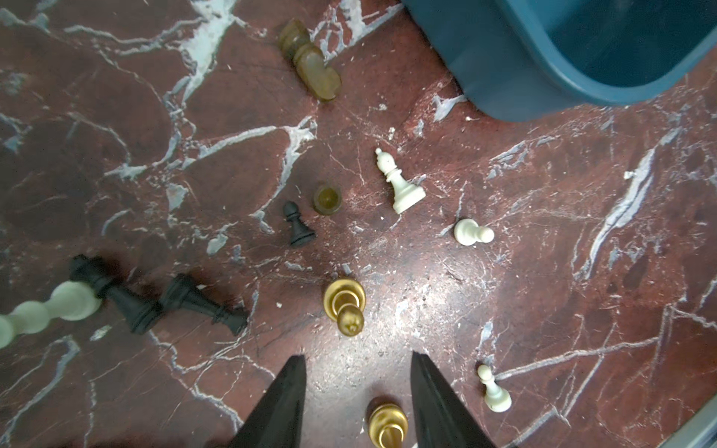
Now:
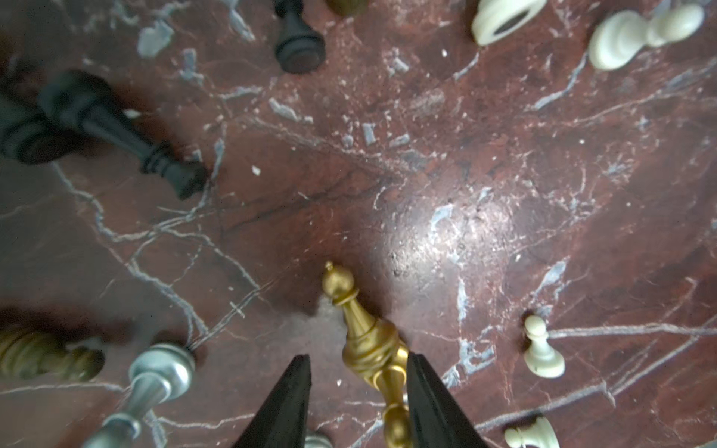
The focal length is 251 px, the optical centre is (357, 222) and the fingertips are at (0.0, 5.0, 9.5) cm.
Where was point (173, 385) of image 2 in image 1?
out of view
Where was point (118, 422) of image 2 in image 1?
out of view
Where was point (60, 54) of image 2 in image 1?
[161, 262]
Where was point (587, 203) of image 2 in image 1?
[491, 281]
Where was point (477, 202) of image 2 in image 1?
[422, 295]
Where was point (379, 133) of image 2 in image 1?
[352, 267]
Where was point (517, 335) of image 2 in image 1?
[477, 382]
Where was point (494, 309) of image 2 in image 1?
[454, 366]
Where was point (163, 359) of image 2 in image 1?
out of view
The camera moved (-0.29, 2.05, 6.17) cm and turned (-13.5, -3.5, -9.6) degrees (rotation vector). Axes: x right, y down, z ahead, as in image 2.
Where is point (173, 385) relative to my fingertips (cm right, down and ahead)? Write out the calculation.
Same point in image 1: out of view, so can't triangulate
Depth by eye ≈ 10.6 cm
Right of the camera ≈ -7.8 cm
Down from the camera ≈ 6.5 cm
Offset = (right, down, depth) - fingertips = (-7.8, 6.5, 10.6) - (0.0, 5.0, 9.5) = (-7.8, 1.5, 1.1) cm
Between the fingers? no
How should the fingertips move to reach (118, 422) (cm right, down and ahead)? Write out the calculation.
Same point in image 1: out of view, so can't triangulate
Depth by eye ≈ 8.7 cm
Right of the camera ≈ -8.3 cm
Down from the camera ≈ 6.5 cm
Offset = (right, down, depth) - fingertips = (-8.3, 6.5, 8.7) - (0.0, 5.0, 9.5) = (-8.3, 1.5, -0.8) cm
Between the fingers? no
